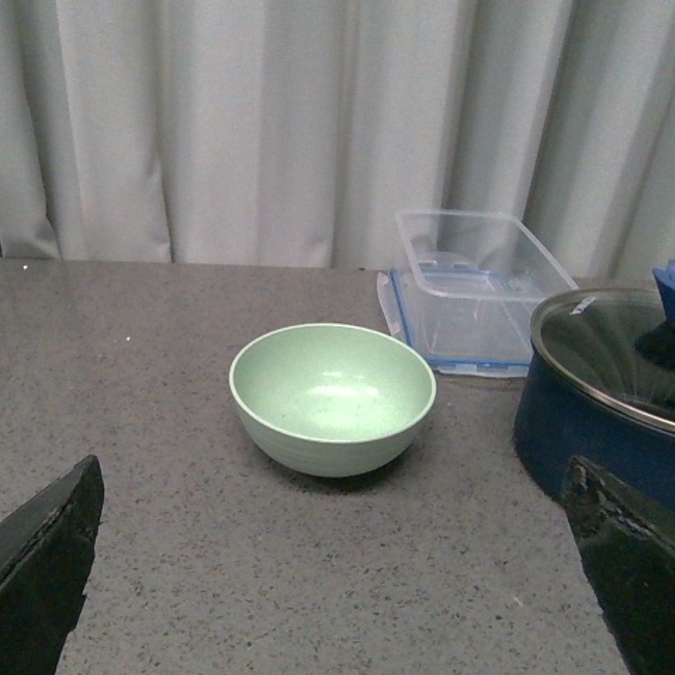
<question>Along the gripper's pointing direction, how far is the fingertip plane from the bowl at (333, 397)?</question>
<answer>27.4 centimeters more.</answer>
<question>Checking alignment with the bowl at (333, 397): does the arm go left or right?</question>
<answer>Right, judging by the image.</answer>
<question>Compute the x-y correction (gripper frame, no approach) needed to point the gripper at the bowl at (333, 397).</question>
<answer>The gripper should go 3.5 centimeters to the right and 17.9 centimeters down.</answer>
